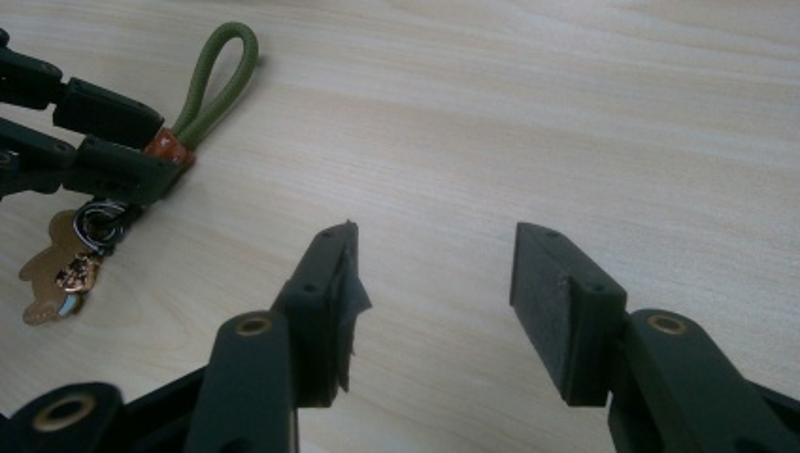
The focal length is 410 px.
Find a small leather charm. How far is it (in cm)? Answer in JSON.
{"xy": [57, 299], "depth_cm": 18.5}
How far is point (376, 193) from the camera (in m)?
0.169
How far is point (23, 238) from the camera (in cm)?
20.3
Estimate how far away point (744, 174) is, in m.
0.141
